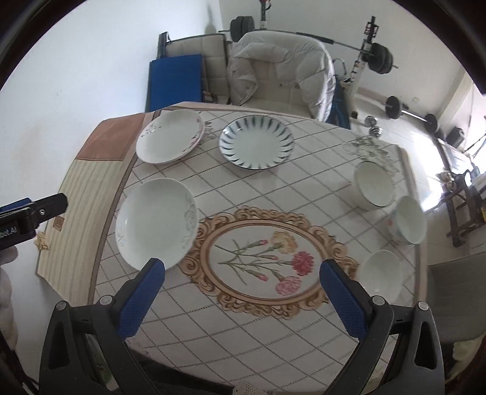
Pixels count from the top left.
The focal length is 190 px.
- breadth of the bigger black-rimmed white bowl at x=254, y=142: 17.8 centimeters
- closest to lens, the floral medallion at x=257, y=259 or the bigger black-rimmed white bowl at x=254, y=142: The floral medallion
- line length the bigger black-rimmed white bowl at x=254, y=142 to the floral medallion at x=257, y=259: 27.8 centimeters
